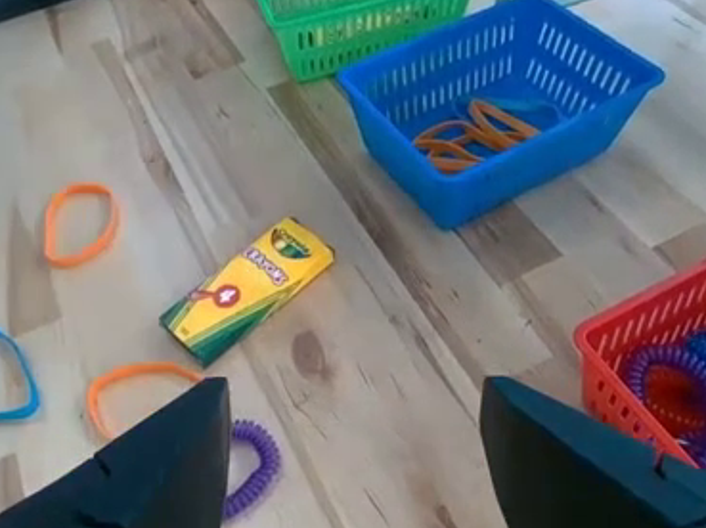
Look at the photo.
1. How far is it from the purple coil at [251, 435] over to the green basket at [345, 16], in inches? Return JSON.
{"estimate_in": 11.4}
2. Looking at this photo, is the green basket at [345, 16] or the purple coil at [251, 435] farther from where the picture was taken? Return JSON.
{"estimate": "green basket"}
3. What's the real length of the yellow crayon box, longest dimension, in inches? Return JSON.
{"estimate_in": 3.8}
